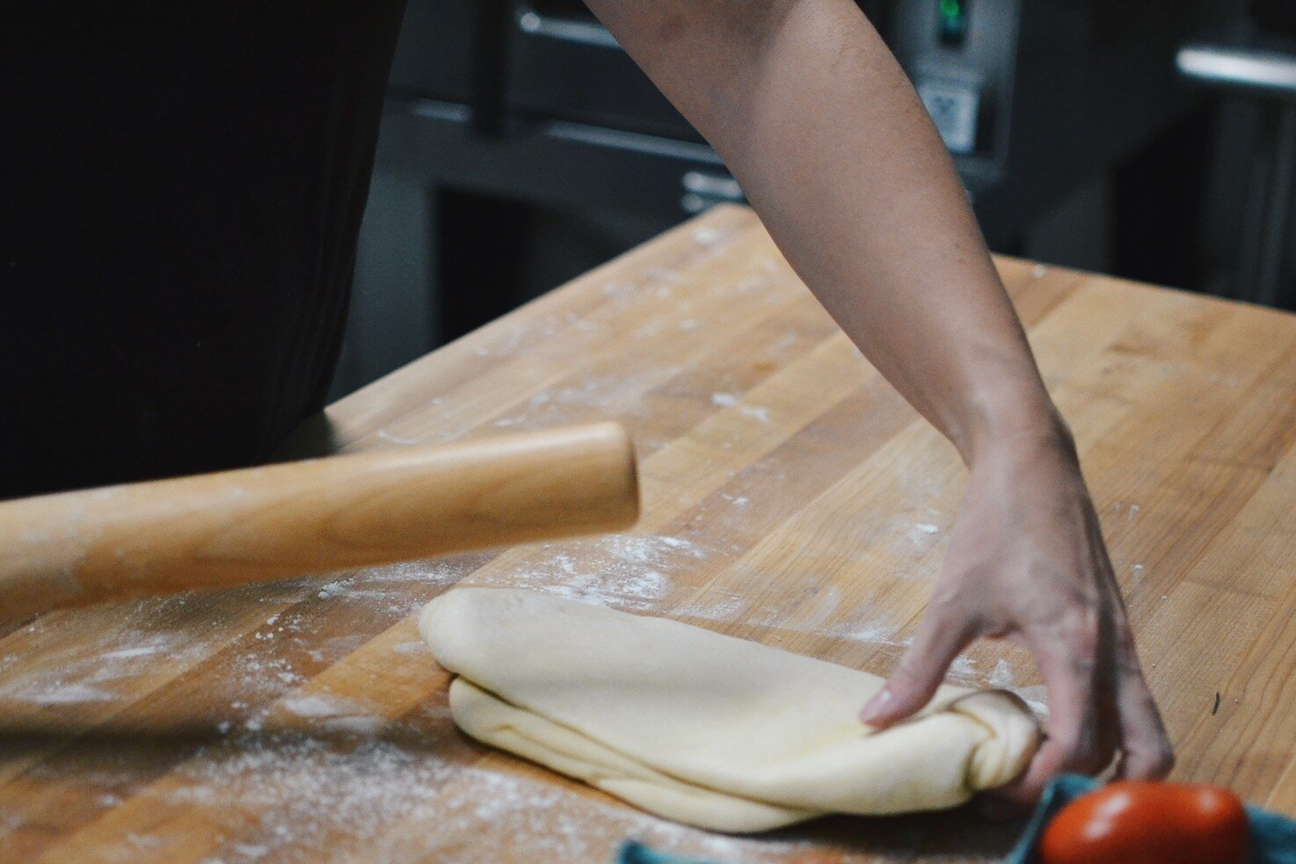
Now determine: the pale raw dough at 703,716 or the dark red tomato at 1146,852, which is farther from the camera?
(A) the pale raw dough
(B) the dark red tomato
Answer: (A) the pale raw dough
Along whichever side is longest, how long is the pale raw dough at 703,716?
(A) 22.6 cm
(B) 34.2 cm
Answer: (A) 22.6 cm
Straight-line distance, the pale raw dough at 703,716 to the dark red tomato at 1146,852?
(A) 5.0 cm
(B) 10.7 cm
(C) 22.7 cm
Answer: (C) 22.7 cm
